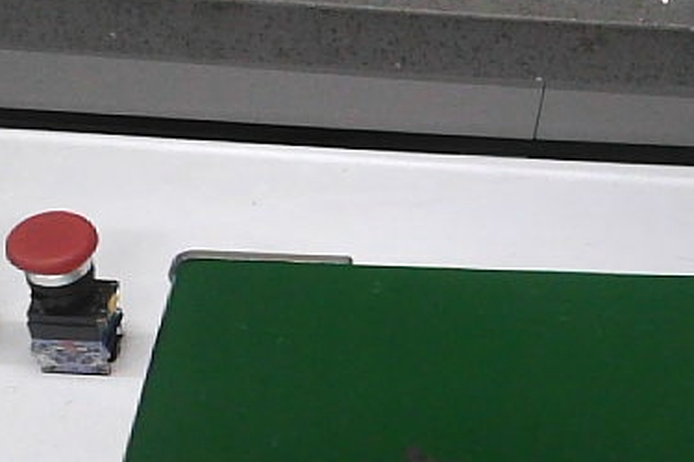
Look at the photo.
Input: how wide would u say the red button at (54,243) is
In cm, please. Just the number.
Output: 3.8
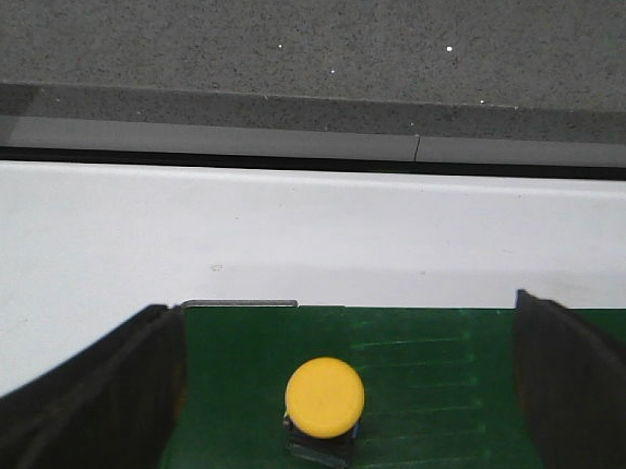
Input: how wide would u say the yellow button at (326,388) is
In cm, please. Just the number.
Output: 3.9
